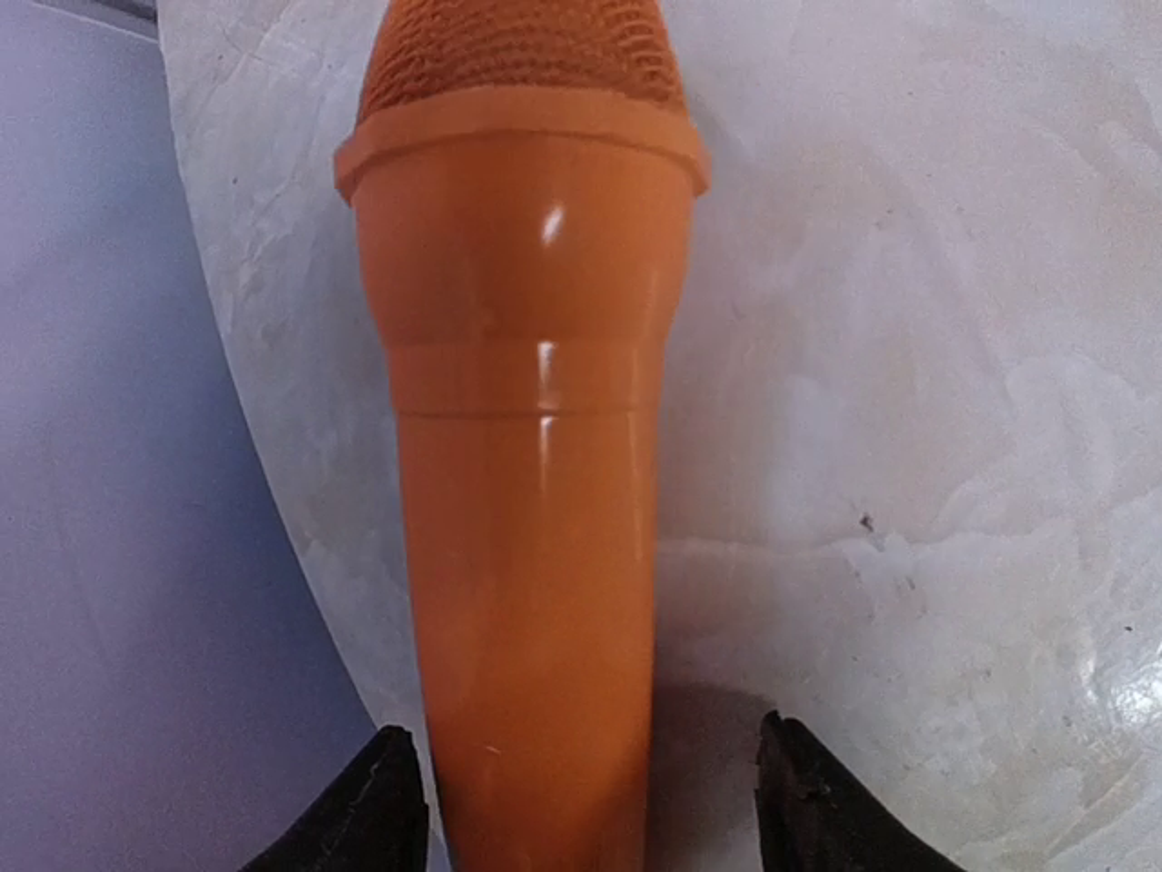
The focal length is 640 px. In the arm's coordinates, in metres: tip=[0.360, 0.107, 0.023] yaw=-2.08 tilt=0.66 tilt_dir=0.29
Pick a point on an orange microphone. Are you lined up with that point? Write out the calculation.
Orange microphone: at (521, 168)
Where the gripper would land if it went straight down: (590, 754)
Error right in the image ≈ 0.008 m, after correcting for the viewing angle (in raw pixels, the point is left of the landing spot)
Error up in the image ≈ 0.081 m
Image right, in the arm's axes = (cos(yaw), sin(yaw)) = (cos(-2.08), sin(-2.08)) = (-0.487, -0.873)
Image up, in the arm's axes = (-sin(yaw), cos(yaw)) = (0.873, -0.487)
Move = error right · image right + error up · image up = 0.008 · (-0.487, -0.873) + 0.081 · (0.873, -0.487) = (0.067, -0.046) m
Goal = tip + move = (0.360, 0.107) + (0.067, -0.046) = (0.427, 0.061) m
Distance to move = √(0.067² + (-0.046)²) = 0.081 m
Lined up (within 0.02 m)? 0.081 ≥ 0.02, so no
